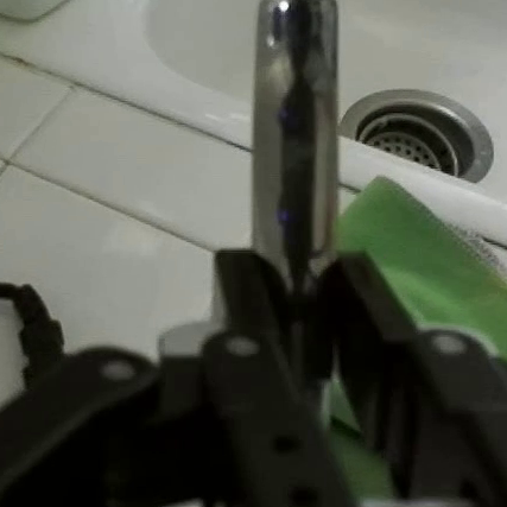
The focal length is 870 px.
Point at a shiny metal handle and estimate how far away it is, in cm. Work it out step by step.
Position in the image: (292, 82)
Edge pixels: (253, 145), (336, 145)
Size in pixels = 336 − 253 = 83 px
Real size ≈ 1.6 cm
Depth = focal length × real size / size in pixels = 870 × 1.6 / 83 = 16.8 cm
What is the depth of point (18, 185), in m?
0.369
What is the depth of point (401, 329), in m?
0.137
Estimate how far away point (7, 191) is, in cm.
36.7
